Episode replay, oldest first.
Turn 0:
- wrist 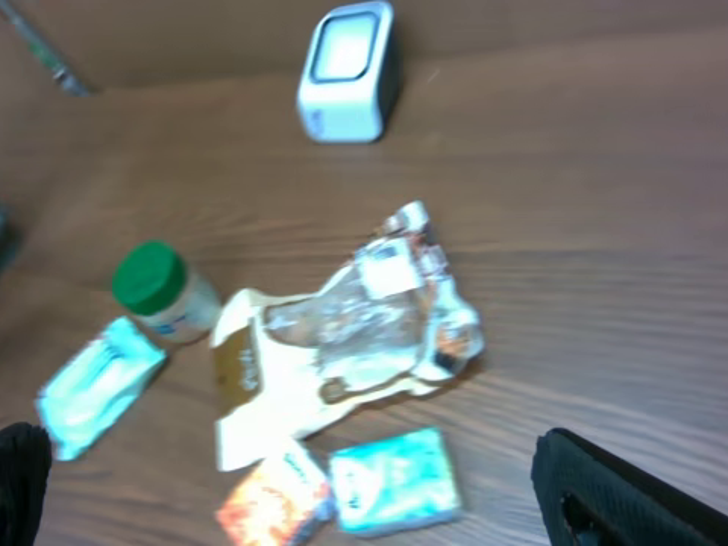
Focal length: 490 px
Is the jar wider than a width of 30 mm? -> Yes.
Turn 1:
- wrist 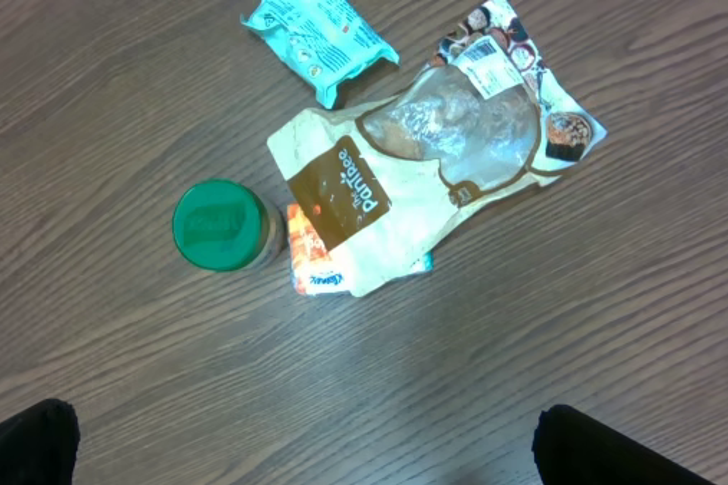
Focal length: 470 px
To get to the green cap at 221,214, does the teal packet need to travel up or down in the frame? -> Down.
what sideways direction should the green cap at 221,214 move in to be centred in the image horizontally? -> Right.
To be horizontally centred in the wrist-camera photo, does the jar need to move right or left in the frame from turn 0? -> Right.
